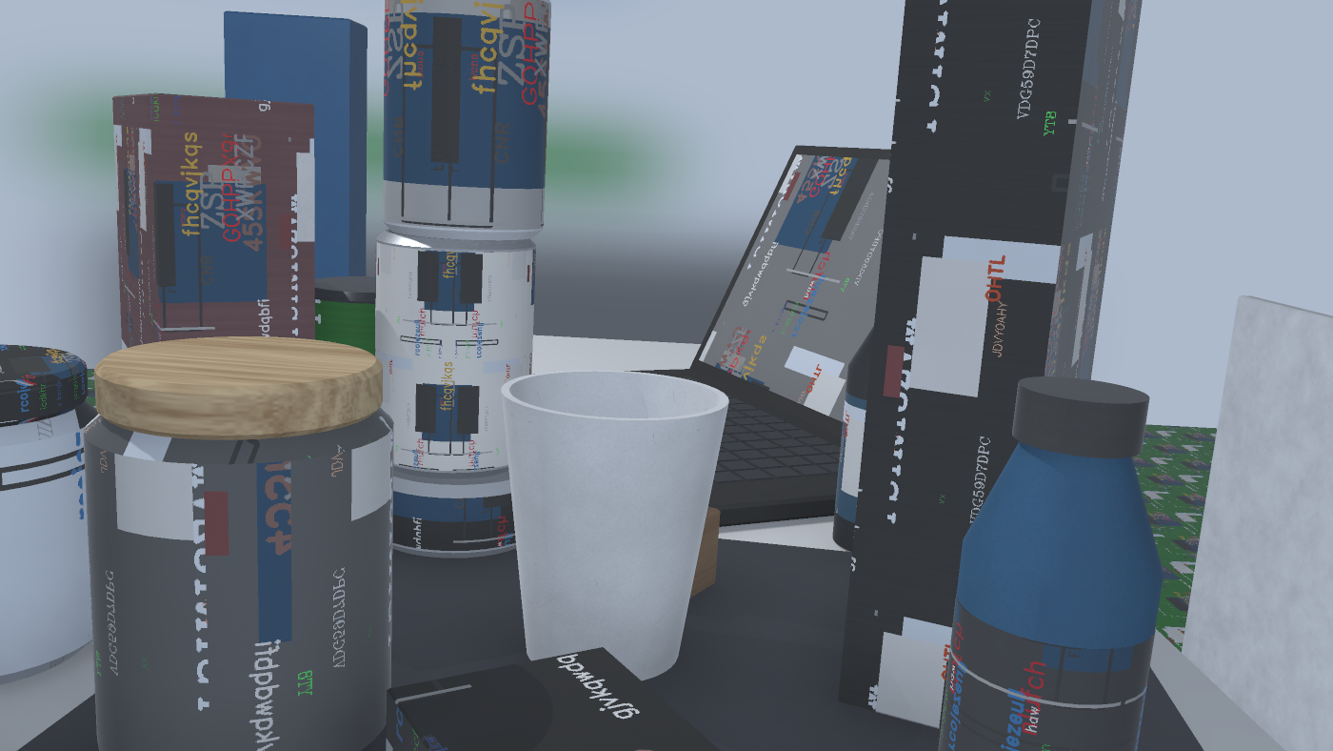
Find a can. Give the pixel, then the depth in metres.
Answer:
[451, 347], 0.503 metres

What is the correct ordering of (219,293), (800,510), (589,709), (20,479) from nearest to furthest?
(589,709) → (20,479) → (219,293) → (800,510)

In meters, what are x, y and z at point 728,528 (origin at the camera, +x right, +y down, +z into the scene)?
(0.032, 0.079, 0.584)

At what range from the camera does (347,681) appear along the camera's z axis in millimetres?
331

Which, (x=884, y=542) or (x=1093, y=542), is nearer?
(x=1093, y=542)

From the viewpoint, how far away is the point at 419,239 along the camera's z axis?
498mm

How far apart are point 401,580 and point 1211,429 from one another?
513.9 centimetres

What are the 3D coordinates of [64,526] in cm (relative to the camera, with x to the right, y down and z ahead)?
(-20.6, 5.2, 38.5)

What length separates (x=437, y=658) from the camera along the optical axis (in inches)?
16.45

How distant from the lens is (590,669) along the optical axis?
0.352 metres

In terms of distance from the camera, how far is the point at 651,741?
31.2cm

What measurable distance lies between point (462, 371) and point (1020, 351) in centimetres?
25.3

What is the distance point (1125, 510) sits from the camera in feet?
0.860

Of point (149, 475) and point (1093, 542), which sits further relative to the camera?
point (149, 475)

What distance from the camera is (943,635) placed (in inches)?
15.00

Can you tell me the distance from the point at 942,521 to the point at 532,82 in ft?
0.865

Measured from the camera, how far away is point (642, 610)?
1.309 ft

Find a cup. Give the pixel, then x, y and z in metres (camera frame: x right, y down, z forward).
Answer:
(609, 508), at (-0.019, 0.045, 0.383)

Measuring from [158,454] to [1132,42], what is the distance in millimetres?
407
